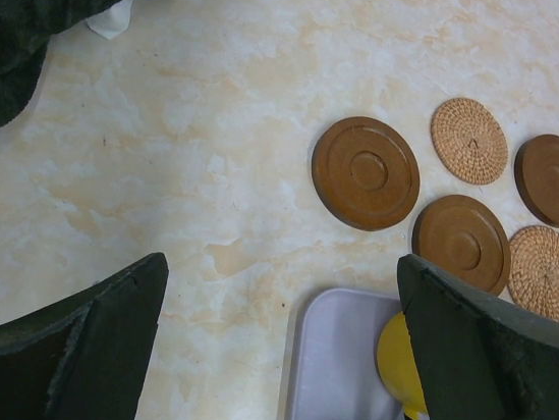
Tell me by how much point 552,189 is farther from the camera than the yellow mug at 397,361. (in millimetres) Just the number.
139
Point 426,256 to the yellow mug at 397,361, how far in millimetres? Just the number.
110
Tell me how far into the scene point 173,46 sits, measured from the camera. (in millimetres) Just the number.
350
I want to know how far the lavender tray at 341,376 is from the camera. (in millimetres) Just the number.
321
